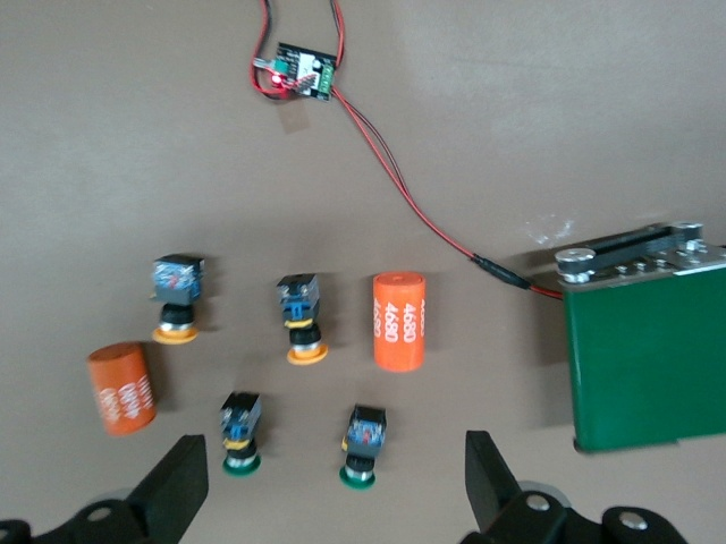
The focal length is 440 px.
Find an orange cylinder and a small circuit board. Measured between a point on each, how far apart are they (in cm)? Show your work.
Orange cylinder: pixel (399, 291), depth ≈ 36.9 cm
Small circuit board: pixel (301, 65), depth ≈ 35.3 cm
Gap across the image ≈ 20.0 cm
Depth gap = 36.9 - 35.3 = 1.6 cm
Total distance = √(gap across the image² + depth gap²) = √(20.0² + 1.6²) = 20.1 cm
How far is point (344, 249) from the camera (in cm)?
40.7
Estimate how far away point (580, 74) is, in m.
0.355
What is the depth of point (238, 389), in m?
0.454
